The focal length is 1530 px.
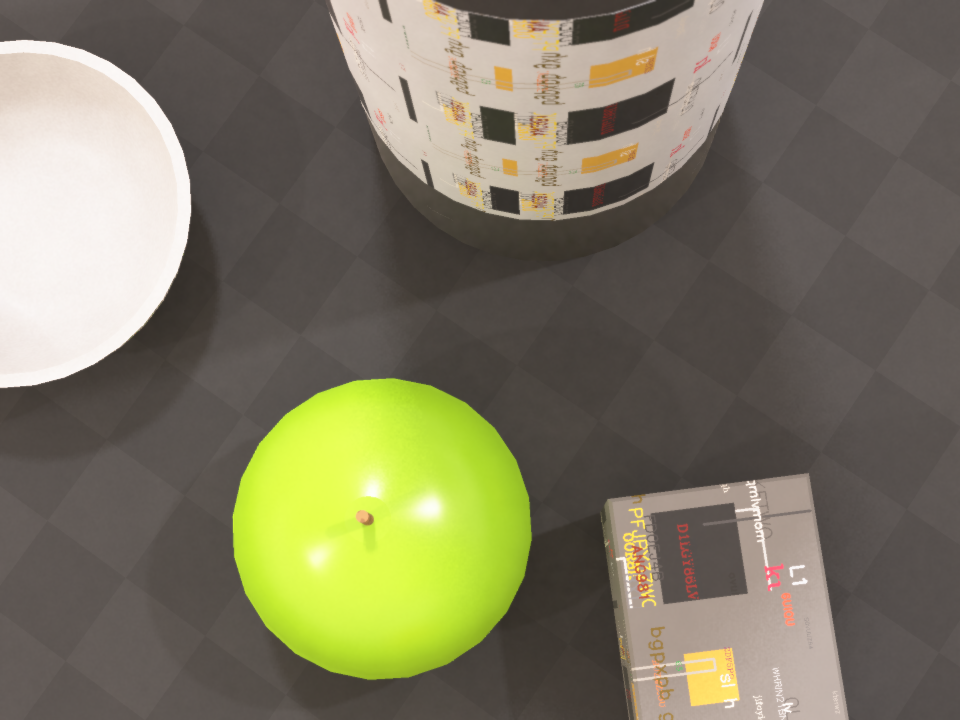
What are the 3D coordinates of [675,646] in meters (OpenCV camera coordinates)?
(0.040, 0.059, 0.317)

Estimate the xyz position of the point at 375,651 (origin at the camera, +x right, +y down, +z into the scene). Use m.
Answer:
(-0.021, 0.060, 0.314)

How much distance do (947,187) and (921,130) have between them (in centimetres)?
1.6

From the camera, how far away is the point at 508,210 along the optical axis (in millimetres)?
332

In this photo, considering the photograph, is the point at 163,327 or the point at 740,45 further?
the point at 163,327

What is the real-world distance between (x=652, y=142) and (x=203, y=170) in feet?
0.437

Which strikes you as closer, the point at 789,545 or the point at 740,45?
the point at 740,45

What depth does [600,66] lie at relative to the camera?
0.244 m

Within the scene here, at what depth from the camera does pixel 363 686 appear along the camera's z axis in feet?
1.186

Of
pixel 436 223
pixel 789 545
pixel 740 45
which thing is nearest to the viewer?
pixel 740 45

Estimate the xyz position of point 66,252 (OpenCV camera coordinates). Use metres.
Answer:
(-0.102, -0.026, 0.377)

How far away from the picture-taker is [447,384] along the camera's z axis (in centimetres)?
37.2

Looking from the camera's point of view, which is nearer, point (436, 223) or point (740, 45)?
point (740, 45)

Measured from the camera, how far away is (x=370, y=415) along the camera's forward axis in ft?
1.042

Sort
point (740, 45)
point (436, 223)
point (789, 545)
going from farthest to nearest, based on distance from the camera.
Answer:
point (436, 223) → point (789, 545) → point (740, 45)

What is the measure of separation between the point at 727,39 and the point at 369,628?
0.135 metres

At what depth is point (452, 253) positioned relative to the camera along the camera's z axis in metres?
0.378

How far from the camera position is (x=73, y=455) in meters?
0.373

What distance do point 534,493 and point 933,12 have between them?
156mm

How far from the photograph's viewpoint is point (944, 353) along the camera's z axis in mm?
369

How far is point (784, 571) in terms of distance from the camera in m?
0.319

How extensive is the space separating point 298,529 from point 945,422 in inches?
6.27

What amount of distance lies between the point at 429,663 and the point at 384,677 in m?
0.011
